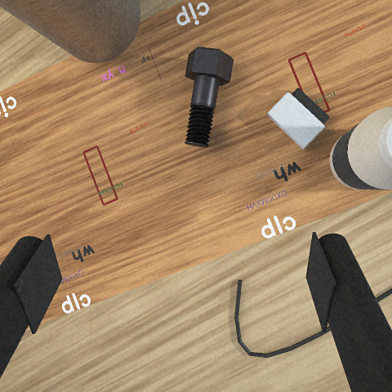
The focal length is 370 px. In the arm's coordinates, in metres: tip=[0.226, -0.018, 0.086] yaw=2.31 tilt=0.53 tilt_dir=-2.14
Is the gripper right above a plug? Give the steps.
Plug: at (299, 117)
Spot straight below the gripper: (231, 219)
Error right in the picture ~ 0.053 m
Error up in the picture ~ 0.077 m
Picture right, in the arm's axes = (cos(yaw), sin(yaw)) = (cos(2.31), sin(2.31)) = (-0.674, 0.739)
Picture up, in the arm's axes = (-sin(yaw), cos(yaw)) = (-0.739, -0.674)
Move = error right * picture right + error up * picture up = 0.053 * (-0.674, 0.739) + 0.077 * (-0.739, -0.674) = (-0.093, -0.013) m
Target = tip + move = (0.226, -0.018) + (-0.093, -0.013) = (0.133, -0.031) m
Length of the move = sqrt((-0.093)**2 + (-0.013)**2) = 0.094 m
Lined up (within 0.02 m)? 0.094 >= 0.02, so no
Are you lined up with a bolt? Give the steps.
Bolt: at (205, 90)
Spot straight below the gripper: (231, 219)
Error right in the picture ~ -0.016 m
Error up in the picture ~ 0.098 m
Picture right, in the arm's axes = (cos(yaw), sin(yaw)) = (cos(2.31), sin(2.31)) = (-0.674, 0.739)
Picture up, in the arm's axes = (-sin(yaw), cos(yaw)) = (-0.739, -0.674)
Move = error right * picture right + error up * picture up = -0.016 * (-0.674, 0.739) + 0.098 * (-0.739, -0.674) = (-0.062, -0.078) m
Target = tip + move = (0.226, -0.018) + (-0.062, -0.078) = (0.164, -0.096) m
Length of the move = sqrt((-0.062)**2 + (-0.078)**2) = 0.100 m
Lined up (within 0.02 m)? 0.100 >= 0.02, so no
